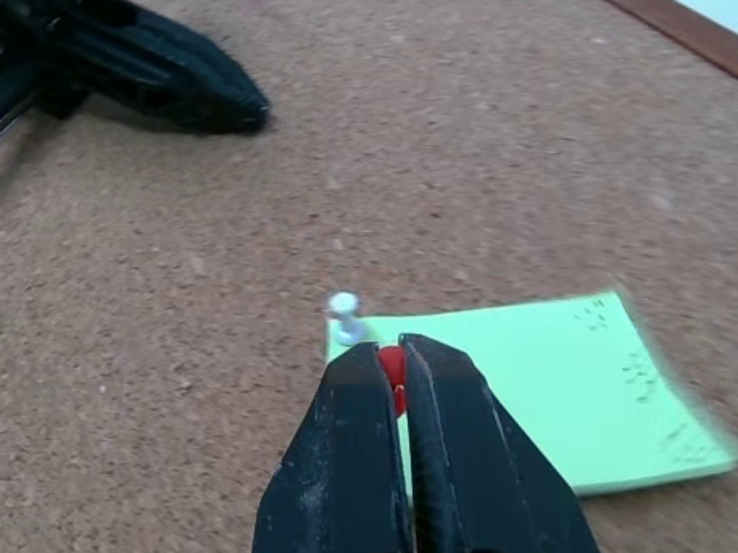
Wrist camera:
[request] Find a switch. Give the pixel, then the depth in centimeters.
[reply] I can't tell, because I don't see any switch.
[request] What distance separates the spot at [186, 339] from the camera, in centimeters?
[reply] 16.5 centimetres
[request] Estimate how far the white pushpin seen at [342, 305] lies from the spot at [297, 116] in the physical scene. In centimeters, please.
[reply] 9.8 centimetres
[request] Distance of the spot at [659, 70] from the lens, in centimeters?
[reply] 23.0 centimetres
